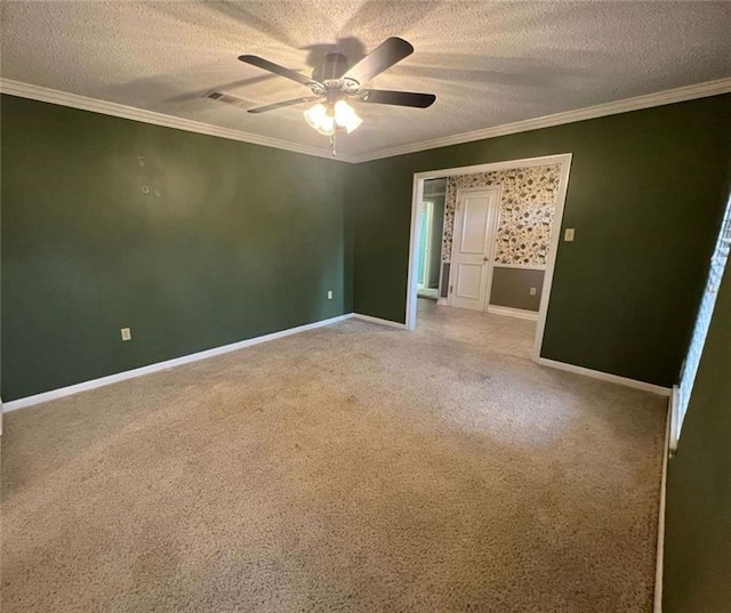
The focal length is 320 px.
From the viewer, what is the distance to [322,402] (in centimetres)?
263

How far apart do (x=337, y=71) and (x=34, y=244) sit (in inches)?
102

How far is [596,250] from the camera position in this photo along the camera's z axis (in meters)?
2.95

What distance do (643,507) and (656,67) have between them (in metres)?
2.55

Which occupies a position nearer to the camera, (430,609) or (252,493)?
(430,609)

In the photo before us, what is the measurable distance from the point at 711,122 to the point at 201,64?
11.6 ft

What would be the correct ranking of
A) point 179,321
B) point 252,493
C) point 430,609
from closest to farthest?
point 430,609
point 252,493
point 179,321

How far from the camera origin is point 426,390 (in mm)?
2844

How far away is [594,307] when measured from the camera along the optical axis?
303 cm

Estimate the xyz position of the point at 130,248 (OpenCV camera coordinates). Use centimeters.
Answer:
(-211, -52, 291)

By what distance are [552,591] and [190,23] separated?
118 inches

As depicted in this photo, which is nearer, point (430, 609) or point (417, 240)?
point (430, 609)

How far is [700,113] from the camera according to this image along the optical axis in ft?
7.80

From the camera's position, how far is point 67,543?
144cm

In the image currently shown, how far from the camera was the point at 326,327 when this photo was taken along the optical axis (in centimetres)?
465

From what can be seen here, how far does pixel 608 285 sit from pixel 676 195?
0.82m

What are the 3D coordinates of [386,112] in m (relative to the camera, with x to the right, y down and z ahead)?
(0.18, -1.68, 2.80)

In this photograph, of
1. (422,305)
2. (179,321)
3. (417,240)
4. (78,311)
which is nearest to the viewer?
(78,311)

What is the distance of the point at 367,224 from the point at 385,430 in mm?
3209

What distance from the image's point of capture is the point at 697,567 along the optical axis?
844 mm

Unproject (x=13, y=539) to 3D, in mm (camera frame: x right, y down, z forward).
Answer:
(-1587, 1049, 1458)

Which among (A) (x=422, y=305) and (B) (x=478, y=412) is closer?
(B) (x=478, y=412)

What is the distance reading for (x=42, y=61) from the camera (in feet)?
6.43
